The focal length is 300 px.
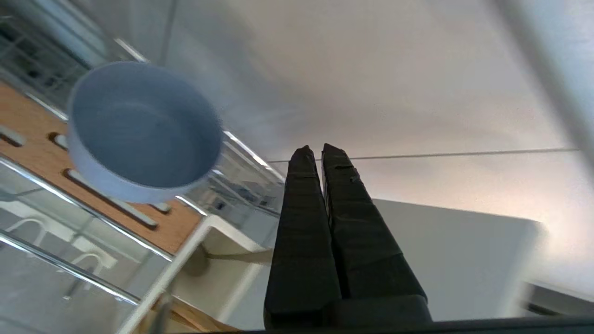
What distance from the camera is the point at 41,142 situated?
0.243 m

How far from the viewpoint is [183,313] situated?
0.894 feet

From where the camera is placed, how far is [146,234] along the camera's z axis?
0.274 metres
